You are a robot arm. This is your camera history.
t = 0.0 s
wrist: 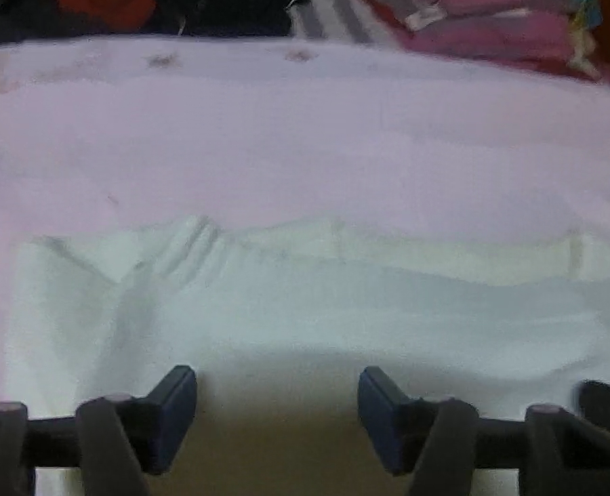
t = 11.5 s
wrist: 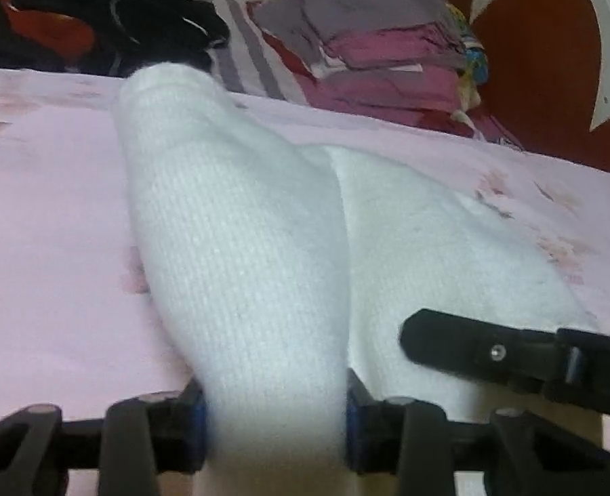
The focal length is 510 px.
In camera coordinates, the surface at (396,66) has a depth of 138.1 centimetres.
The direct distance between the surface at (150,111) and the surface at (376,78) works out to 127.2 centimetres.
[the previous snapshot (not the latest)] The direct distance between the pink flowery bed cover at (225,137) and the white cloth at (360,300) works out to 13.0 centimetres.
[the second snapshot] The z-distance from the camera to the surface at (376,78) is 135.9 centimetres.
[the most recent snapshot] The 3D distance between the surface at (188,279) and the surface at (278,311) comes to 2.9 centimetres.
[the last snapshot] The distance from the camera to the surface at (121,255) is 31.9 centimetres.
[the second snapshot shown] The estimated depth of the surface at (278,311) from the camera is 14.2 centimetres.
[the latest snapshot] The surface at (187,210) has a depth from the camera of 16.1 centimetres.
